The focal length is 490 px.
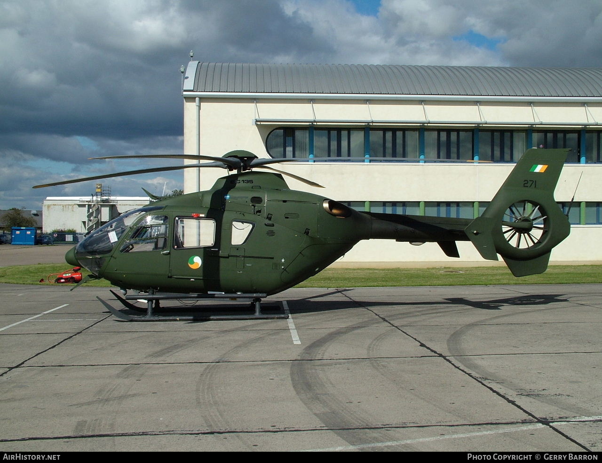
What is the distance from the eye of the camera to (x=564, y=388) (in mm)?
6461

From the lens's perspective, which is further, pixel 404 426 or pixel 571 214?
pixel 571 214

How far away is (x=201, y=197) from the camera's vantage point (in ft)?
39.2

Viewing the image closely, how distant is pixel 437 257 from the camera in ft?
90.8

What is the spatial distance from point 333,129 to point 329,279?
10347 millimetres

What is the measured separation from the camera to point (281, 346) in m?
9.00

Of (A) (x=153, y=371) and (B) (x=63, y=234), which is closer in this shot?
(A) (x=153, y=371)

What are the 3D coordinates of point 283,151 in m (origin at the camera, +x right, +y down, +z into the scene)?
(-0.96, -4.50, 27.41)

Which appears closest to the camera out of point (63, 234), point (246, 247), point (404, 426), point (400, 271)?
point (404, 426)

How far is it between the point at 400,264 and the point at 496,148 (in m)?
9.22

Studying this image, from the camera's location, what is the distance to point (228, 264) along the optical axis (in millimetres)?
11469

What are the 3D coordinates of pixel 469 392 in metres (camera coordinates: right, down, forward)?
(2.18, 2.08, 6.30)

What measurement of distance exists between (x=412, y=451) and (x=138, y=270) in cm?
825

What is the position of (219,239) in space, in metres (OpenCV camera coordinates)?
(-1.92, 0.18, 11.47)

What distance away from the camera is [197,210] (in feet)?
38.1

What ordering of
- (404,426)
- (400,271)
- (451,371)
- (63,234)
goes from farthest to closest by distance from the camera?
(63,234) → (400,271) → (451,371) → (404,426)

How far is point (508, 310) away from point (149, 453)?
10724mm

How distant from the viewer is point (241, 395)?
246 inches

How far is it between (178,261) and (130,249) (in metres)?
1.11

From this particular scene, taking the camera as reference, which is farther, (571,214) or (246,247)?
(571,214)

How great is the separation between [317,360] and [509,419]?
3.30 meters

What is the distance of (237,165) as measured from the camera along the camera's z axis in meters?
11.4

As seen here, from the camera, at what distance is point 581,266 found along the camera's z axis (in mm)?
26141
